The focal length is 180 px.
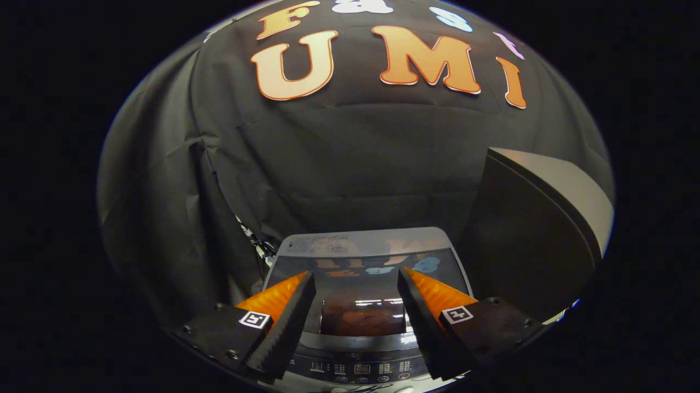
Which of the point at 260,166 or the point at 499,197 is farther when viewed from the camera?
the point at 260,166

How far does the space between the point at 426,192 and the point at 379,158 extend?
0.780 ft

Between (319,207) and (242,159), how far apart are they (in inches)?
15.62

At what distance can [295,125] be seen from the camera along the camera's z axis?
1.706 ft

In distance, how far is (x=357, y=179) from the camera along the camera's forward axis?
2.039 ft

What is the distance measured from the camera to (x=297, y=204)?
0.70 m

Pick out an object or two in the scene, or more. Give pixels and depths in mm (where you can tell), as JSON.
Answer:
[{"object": "black cloth wall", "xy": [350, 158], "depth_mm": 578}, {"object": "control panel", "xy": [358, 369]}, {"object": "big dark box", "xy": [538, 228]}, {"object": "washing machine lid", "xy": [364, 284]}, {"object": "small square marker", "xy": [255, 319]}]

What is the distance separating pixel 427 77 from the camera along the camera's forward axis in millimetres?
387

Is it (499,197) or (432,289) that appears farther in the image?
(499,197)

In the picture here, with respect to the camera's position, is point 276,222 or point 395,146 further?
point 276,222

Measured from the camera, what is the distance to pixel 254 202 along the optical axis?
2.237 ft

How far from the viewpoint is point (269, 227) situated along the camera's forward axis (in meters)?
0.77

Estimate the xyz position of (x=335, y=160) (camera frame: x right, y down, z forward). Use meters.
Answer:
(-0.066, -0.150, 0.586)

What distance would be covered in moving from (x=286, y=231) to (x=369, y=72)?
833mm

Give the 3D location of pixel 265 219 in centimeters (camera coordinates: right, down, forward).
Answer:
(-41.6, 11.0, 74.0)

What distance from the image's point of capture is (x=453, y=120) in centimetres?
47.2

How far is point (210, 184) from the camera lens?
1.646ft

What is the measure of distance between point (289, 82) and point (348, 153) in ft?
1.18
